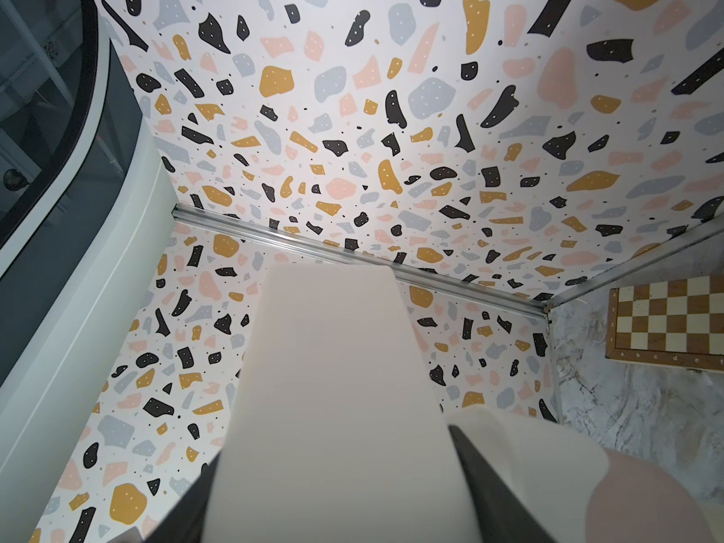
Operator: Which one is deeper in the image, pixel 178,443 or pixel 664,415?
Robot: pixel 178,443
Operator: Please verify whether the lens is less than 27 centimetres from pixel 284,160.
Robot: no
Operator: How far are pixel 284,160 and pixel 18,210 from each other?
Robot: 163.8 centimetres
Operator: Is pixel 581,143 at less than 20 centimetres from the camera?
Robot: no
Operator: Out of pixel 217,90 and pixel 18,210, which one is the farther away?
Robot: pixel 18,210
